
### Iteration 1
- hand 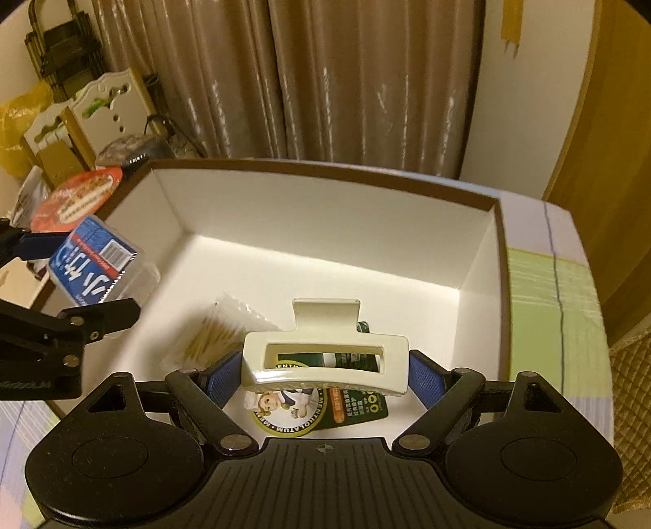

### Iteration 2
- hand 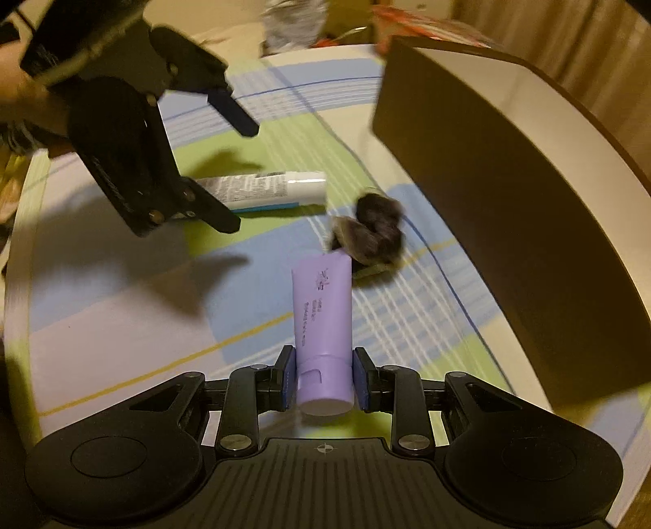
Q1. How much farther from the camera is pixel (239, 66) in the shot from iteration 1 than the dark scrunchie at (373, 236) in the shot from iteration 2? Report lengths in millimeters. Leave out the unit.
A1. 893

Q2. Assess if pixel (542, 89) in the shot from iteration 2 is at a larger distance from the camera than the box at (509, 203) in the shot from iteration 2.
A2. Yes.

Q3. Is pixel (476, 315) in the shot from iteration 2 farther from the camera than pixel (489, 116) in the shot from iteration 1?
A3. No.

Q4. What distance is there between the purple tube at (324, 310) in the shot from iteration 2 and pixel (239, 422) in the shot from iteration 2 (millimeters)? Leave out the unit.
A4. 78

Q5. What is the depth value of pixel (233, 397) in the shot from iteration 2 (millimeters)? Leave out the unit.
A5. 75

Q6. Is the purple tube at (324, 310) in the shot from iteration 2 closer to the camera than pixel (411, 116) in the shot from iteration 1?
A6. Yes.

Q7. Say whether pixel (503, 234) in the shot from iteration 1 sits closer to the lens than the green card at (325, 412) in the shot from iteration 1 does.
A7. Yes.

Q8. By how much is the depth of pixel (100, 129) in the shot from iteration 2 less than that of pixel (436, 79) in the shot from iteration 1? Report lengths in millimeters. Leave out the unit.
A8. 822

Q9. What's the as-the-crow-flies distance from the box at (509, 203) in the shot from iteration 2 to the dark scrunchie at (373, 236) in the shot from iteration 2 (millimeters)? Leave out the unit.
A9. 96

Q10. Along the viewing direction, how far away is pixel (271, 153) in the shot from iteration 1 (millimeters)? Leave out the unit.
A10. 1415

